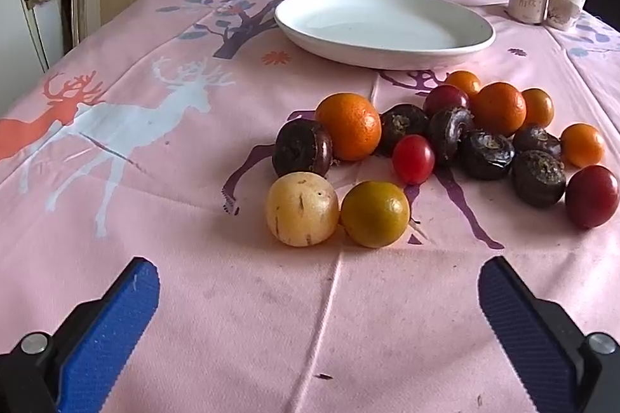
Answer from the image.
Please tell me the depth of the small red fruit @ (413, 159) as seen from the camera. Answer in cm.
24.4 cm.
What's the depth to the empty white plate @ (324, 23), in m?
0.473 m.
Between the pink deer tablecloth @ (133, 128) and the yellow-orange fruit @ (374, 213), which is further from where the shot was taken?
The pink deer tablecloth.
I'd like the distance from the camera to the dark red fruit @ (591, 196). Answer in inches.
7.9 in.
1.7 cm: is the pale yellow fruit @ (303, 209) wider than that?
Yes.
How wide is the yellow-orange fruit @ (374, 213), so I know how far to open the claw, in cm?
3.7 cm.
